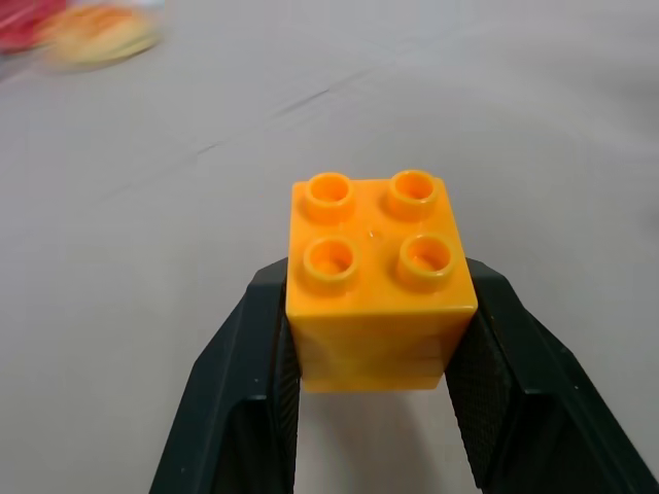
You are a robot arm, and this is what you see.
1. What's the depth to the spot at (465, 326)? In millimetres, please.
72
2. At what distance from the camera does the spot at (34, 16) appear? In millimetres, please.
378
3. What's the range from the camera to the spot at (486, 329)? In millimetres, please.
67
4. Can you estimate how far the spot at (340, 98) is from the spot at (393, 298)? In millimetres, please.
229
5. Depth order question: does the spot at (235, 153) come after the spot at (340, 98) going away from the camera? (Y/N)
N
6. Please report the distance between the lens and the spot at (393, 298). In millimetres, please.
68
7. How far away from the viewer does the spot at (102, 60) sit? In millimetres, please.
348
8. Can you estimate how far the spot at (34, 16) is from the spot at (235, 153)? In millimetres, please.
315
